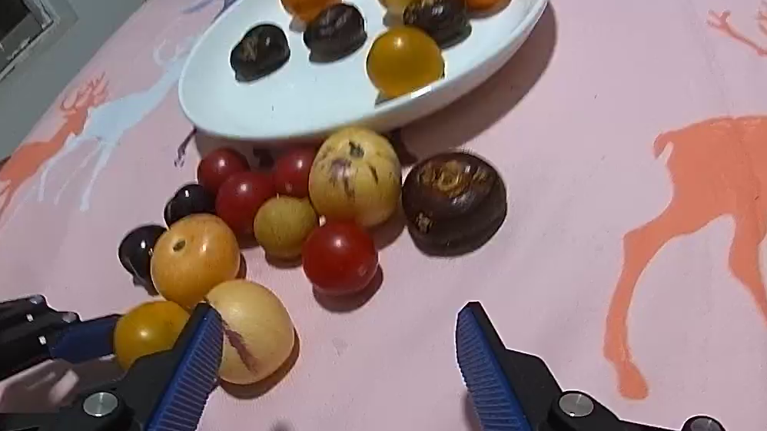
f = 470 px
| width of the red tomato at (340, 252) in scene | 1.1 inches. |
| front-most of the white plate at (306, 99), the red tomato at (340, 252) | The red tomato. |
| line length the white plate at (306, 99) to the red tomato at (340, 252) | 5.3 inches. |
